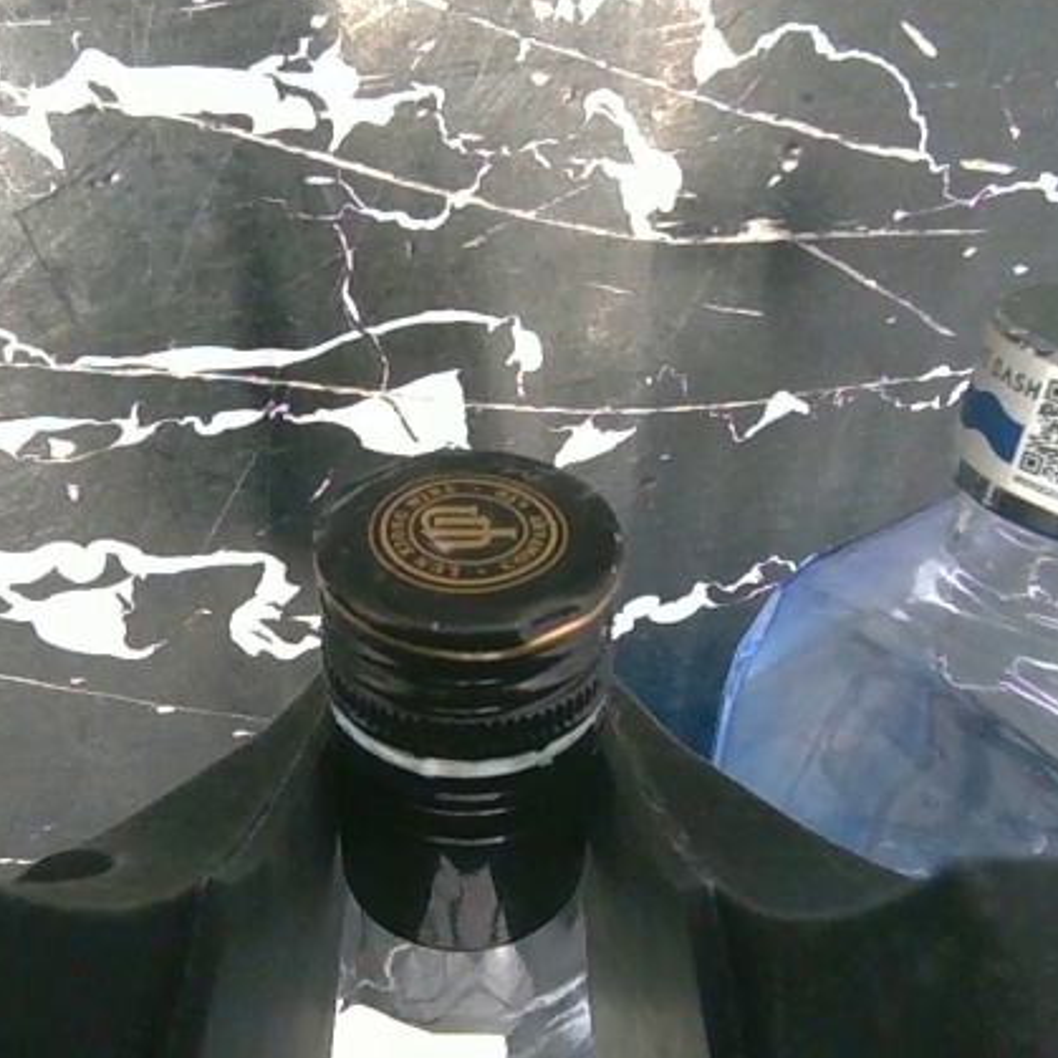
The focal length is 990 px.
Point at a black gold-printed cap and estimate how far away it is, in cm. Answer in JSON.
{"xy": [465, 564], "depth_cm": 9.4}
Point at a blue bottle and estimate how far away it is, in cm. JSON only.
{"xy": [1034, 670], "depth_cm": 11.9}
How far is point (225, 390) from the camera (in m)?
0.144
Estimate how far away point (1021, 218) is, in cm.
15.9
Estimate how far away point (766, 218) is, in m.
0.149
